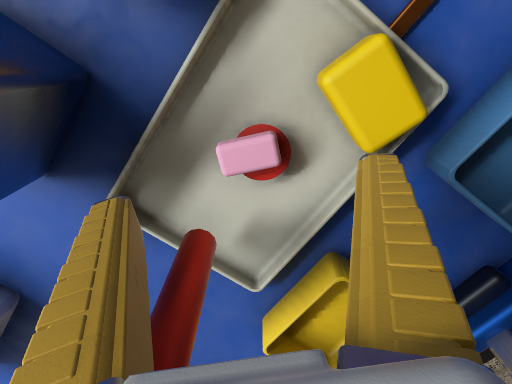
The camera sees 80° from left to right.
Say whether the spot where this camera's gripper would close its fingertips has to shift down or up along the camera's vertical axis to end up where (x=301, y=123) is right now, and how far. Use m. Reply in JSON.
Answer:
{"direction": "up", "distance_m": 0.063}

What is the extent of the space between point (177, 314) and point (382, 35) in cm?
22.3

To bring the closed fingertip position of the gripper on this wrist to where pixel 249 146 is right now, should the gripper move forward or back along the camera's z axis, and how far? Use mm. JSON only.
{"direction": "forward", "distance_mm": 68}

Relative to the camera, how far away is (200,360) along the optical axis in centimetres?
40.0

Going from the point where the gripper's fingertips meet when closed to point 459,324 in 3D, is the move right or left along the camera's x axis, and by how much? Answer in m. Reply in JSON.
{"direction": "right", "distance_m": 0.045}

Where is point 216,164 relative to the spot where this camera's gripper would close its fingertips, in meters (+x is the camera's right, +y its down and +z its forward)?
(-0.031, -0.029, 0.113)

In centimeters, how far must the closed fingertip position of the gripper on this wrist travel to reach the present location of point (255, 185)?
12.1

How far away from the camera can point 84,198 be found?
30.3 centimetres

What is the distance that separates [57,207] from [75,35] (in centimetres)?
16.5

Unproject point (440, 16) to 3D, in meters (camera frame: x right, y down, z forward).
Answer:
(0.142, -0.135, 0.234)

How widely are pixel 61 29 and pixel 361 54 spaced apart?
9.14 inches

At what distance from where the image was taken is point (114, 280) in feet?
0.313

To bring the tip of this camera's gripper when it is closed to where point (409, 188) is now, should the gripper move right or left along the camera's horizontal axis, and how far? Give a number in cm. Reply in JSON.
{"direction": "right", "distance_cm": 6.3}

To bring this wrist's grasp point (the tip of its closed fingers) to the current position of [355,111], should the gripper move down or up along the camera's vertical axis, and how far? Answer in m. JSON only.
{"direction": "up", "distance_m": 0.063}

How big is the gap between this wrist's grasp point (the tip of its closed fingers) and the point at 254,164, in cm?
7.8

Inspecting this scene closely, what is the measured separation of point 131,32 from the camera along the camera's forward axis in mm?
241

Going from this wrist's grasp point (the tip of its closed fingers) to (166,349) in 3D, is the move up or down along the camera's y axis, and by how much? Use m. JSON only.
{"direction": "down", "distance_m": 0.077}

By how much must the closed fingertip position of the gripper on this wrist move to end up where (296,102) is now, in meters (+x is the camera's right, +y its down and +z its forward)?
(0.040, -0.079, 0.089)

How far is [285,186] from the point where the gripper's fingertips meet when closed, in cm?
12.6

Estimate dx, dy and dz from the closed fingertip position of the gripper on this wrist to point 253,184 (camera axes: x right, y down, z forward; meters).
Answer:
(0.003, -0.010, 0.121)
